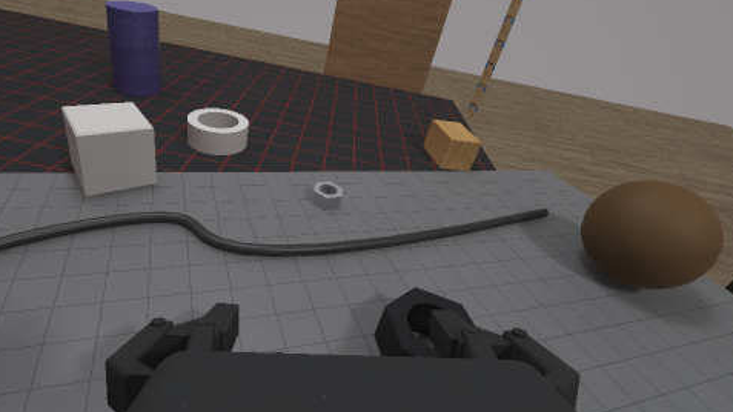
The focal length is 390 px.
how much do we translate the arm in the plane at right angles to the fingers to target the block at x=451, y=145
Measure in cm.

Right 11.0 centimetres, up 6.4 centimetres.

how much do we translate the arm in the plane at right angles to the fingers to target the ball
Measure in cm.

Right 17.8 centimetres, up 1.8 centimetres.

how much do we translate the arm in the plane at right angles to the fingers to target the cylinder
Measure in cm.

Left 16.6 centimetres, up 14.8 centimetres.

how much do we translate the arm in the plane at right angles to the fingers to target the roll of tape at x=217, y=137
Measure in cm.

Left 8.1 centimetres, up 7.1 centimetres.

